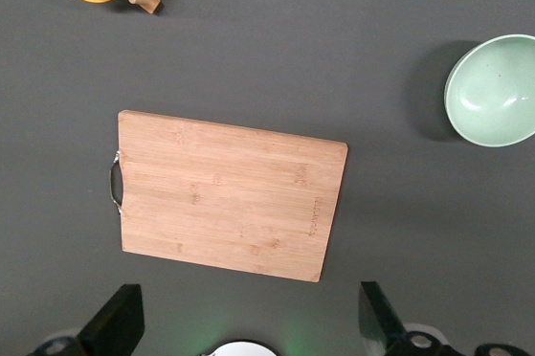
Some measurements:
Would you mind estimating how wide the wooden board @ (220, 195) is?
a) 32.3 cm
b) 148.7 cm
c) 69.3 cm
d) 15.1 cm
a
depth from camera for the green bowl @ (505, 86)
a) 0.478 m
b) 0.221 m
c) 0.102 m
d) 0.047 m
a
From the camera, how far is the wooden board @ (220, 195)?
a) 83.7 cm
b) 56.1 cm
b
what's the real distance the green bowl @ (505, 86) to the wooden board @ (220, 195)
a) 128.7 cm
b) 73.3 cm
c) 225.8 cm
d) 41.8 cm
d
